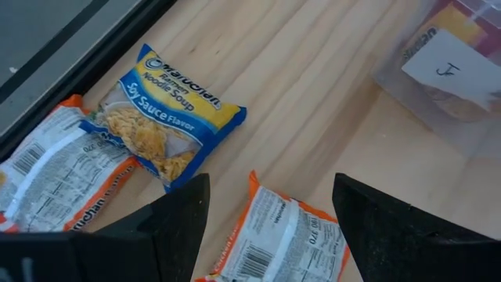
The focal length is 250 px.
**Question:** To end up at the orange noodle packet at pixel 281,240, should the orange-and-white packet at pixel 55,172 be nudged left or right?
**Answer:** right

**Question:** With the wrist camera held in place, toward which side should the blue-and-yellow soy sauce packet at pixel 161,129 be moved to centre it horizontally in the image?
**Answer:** right

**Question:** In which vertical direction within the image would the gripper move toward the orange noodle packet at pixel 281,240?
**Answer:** down

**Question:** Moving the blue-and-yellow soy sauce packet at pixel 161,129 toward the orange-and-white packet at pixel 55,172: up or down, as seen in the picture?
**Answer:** down

